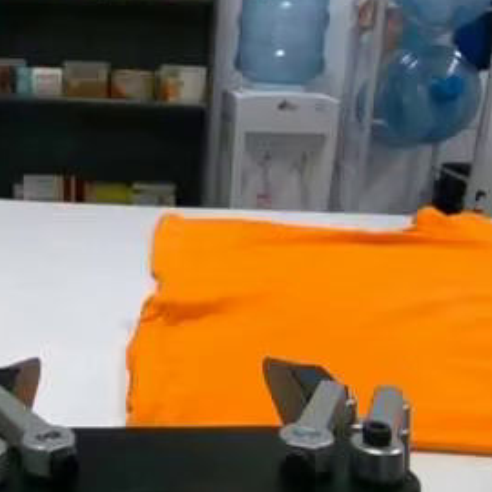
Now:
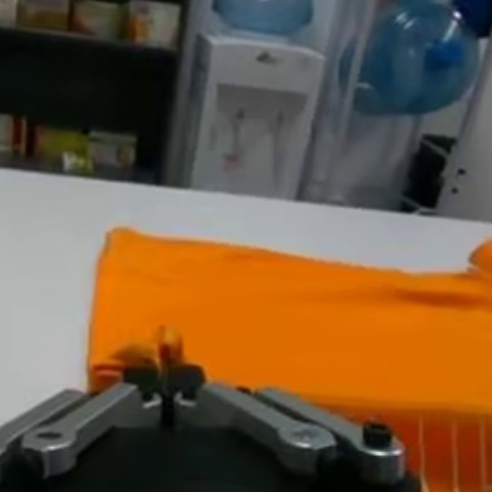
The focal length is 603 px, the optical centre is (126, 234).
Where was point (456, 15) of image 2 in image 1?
[457, 53]
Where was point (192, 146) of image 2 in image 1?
[226, 191]
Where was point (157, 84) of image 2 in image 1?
[190, 137]
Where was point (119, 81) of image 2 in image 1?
[156, 137]
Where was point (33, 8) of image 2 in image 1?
[76, 80]
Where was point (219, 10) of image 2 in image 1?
[240, 67]
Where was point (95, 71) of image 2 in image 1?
[134, 131]
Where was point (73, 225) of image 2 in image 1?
[137, 235]
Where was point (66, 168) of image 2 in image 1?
hidden
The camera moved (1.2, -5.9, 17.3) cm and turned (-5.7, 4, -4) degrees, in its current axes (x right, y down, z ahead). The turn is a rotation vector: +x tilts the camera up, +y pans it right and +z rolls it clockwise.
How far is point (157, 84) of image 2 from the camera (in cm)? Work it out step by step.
Match in image 1: (190, 137)
Lens distortion: small
With the camera's turn undone = (190, 137) rotated by (5.7, -4, 4) degrees = (157, 78)
Disparity in y = 78 − 84 = -6 px, too small to triangulate
Depth ≈ 188.0 cm
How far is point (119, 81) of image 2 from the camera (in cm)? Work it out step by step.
Match in image 1: (156, 137)
Lens distortion: small
With the camera's turn undone = (156, 137) rotated by (5.7, -4, 4) degrees = (123, 75)
Disparity in y = 75 − 81 = -6 px, too small to triangulate
Depth ≈ 187.9 cm
